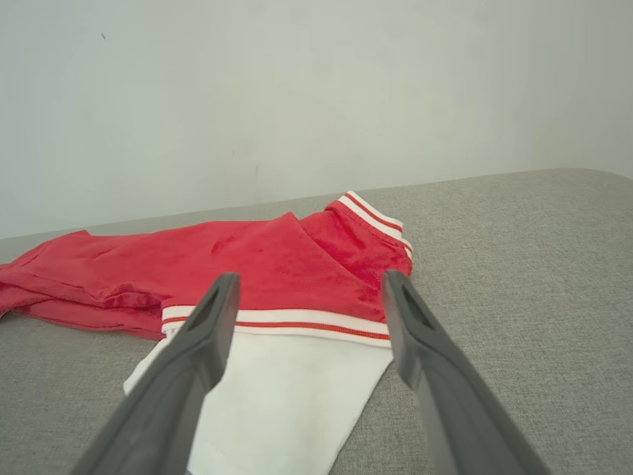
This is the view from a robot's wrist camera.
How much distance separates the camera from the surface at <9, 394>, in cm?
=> 23.9 centimetres
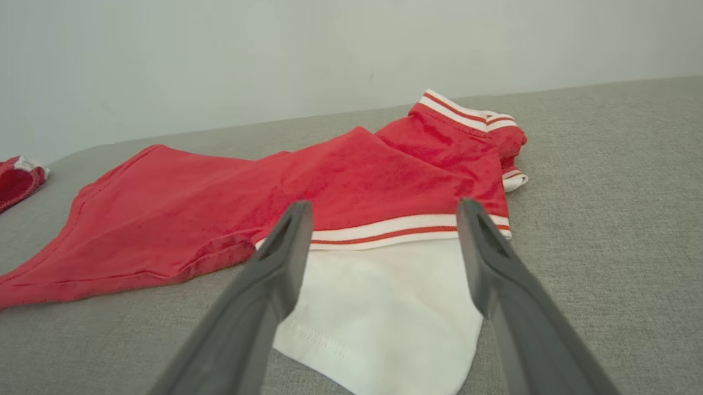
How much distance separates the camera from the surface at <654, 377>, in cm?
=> 14.3 centimetres
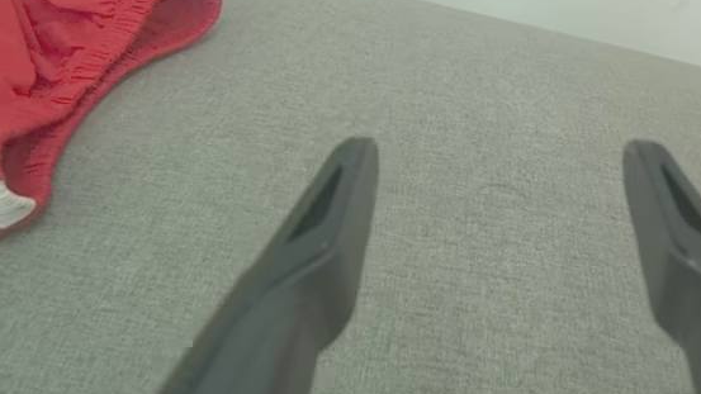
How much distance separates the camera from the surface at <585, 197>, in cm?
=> 28.7 centimetres
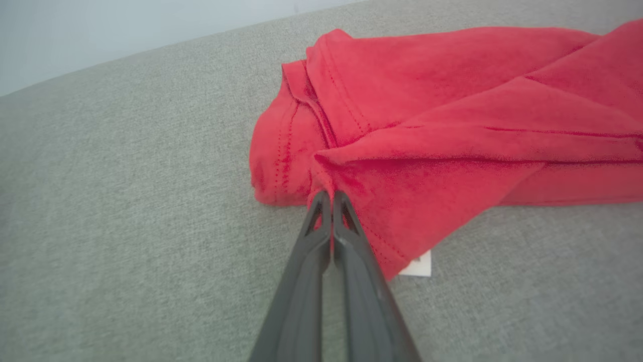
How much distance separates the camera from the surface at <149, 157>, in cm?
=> 14.3 centimetres
